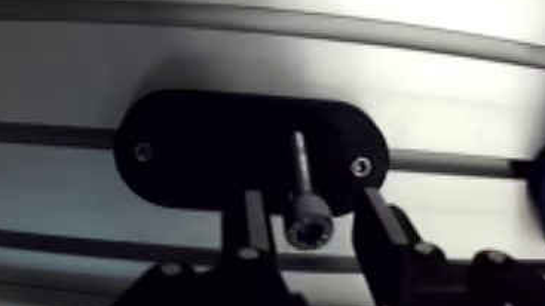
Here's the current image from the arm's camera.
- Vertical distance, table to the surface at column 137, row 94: 0.0 cm.
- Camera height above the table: 20.6 cm.
